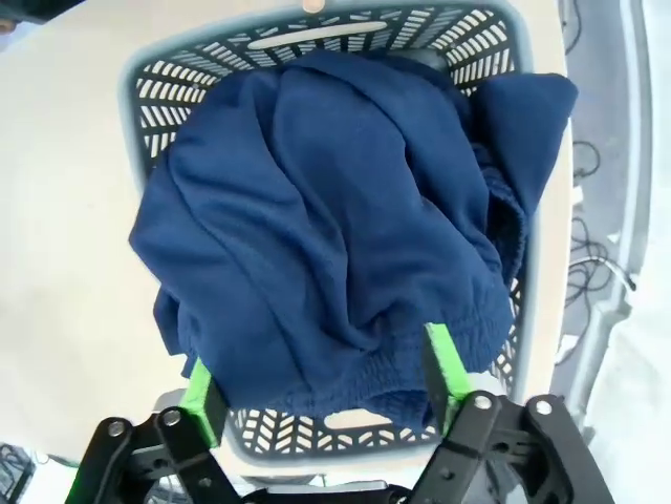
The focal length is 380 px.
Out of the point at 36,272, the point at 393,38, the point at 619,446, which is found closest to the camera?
the point at 393,38

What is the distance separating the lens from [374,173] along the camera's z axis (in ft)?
0.458

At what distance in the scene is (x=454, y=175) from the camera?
0.150 meters

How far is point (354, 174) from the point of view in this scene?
0.462ft

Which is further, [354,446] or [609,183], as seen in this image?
[609,183]

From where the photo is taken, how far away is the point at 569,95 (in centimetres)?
15.2

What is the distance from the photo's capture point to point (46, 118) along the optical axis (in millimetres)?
286

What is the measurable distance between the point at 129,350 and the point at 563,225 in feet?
1.572

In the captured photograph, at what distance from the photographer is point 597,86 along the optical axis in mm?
1034

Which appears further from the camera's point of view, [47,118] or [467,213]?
[47,118]

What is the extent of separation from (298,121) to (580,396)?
6.413 feet

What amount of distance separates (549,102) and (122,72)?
0.734 feet

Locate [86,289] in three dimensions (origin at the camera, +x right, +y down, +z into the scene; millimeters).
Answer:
(-270, 30, 356)

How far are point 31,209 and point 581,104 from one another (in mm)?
1492

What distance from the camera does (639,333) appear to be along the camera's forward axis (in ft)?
3.837

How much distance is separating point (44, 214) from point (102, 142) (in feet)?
0.376

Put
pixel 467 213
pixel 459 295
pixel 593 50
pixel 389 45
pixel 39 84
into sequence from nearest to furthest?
pixel 459 295, pixel 467 213, pixel 389 45, pixel 39 84, pixel 593 50

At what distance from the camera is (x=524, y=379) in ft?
0.790

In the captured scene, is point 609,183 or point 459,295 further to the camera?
point 609,183

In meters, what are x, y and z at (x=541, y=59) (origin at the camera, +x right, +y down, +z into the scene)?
(0.181, -0.177, 0.268)

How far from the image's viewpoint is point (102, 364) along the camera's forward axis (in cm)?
39.5

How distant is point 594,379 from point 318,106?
1876 mm

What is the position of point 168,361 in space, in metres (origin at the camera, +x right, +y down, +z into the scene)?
(-0.184, 0.110, 0.388)
